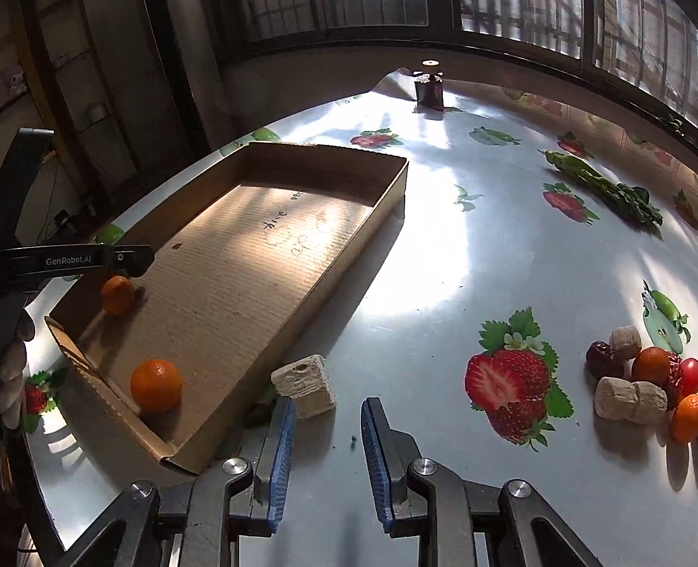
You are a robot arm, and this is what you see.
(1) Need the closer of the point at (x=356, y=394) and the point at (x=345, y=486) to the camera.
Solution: the point at (x=345, y=486)
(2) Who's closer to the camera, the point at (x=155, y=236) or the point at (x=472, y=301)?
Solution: the point at (x=472, y=301)
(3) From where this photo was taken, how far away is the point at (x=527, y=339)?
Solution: 18.3 cm
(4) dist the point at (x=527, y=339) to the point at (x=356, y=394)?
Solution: 11.8 cm
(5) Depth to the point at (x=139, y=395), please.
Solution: 14.4 cm
